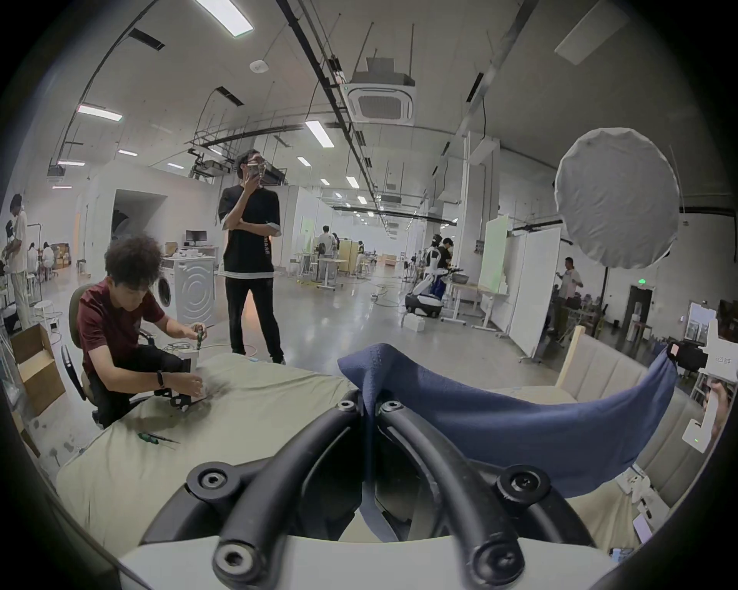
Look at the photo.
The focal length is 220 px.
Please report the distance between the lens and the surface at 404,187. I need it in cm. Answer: I'd estimate 760.4 cm.
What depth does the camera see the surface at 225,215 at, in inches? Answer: Looks like 46.0 in.
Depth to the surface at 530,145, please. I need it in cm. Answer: 433.2 cm from the camera.
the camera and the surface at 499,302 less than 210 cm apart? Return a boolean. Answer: false
